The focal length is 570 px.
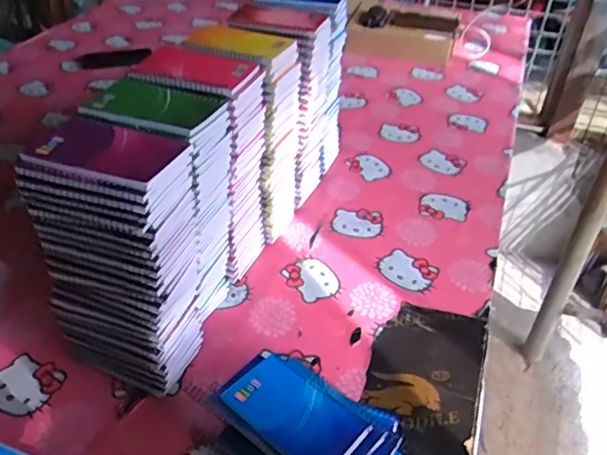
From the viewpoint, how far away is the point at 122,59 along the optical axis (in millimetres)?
1459

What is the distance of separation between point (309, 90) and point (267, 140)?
13.5cm

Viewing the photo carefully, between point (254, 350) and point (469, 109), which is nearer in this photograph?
point (254, 350)

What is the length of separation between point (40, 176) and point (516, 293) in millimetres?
2097

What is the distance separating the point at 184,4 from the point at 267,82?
3.975ft

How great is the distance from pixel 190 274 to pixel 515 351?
1630mm

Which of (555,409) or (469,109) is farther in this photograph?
(555,409)

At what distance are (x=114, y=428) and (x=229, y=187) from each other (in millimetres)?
300

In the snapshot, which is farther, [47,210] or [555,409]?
[555,409]

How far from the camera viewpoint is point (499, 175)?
1111mm

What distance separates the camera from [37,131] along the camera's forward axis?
1110mm

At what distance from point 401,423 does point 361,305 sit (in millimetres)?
187

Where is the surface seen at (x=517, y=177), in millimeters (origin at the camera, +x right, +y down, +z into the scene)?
(837, -196, 2268)

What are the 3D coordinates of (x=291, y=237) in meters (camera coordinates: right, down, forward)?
(-0.019, 0.016, 0.888)

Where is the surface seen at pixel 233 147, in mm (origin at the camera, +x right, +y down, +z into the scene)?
(-80, -92, 652)

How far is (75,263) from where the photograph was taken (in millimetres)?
553

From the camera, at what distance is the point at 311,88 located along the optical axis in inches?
32.97

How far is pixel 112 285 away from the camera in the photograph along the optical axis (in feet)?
1.823

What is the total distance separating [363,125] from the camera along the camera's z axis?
1.152 m

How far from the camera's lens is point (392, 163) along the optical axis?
42.86 inches

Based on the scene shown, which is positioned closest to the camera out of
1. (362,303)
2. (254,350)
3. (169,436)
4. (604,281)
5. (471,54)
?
(169,436)

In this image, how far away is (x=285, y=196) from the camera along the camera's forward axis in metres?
0.874

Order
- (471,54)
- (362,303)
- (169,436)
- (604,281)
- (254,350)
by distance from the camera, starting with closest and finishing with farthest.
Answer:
(169,436)
(254,350)
(362,303)
(471,54)
(604,281)
